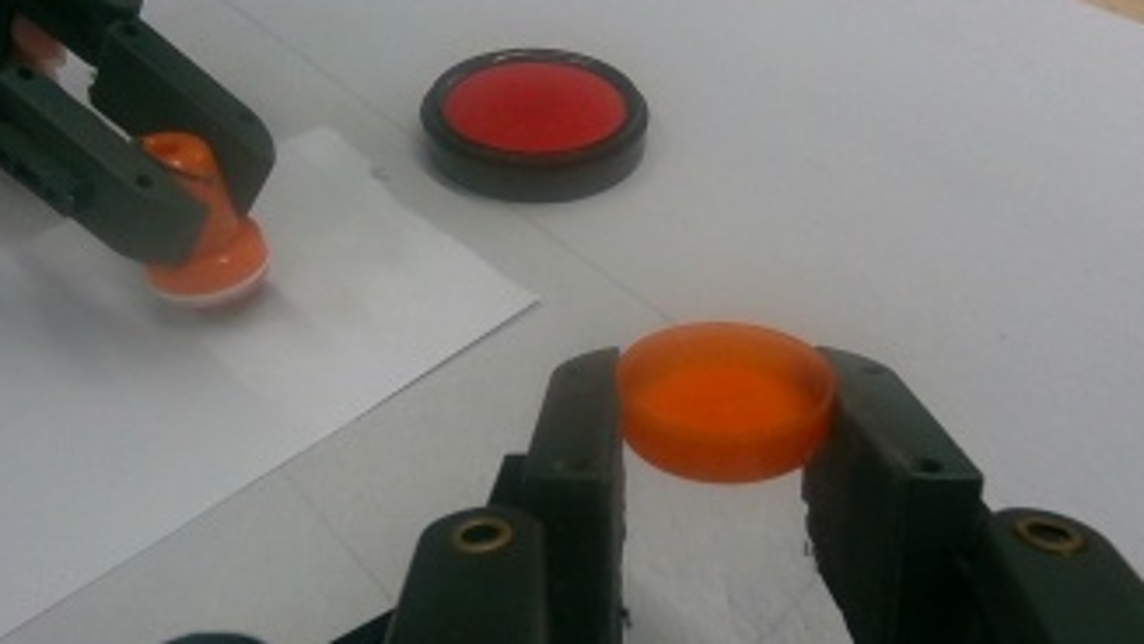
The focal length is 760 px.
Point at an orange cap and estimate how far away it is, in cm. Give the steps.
Position in the image: (222, 274)
Endpoints: (201, 142), (210, 307)
Size in the image = sqrt((210 - 201)^2 + (307 - 142)^2) = 165 px
True size ≈ 3.6 cm
Depth = focal length * true size / size in the image = 760 * 3.6 / 165 = 16.6 cm
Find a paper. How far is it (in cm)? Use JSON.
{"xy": [106, 407], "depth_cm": 16.2}
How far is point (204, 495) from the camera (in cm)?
15.0
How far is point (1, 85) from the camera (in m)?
0.137
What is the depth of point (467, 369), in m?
0.177
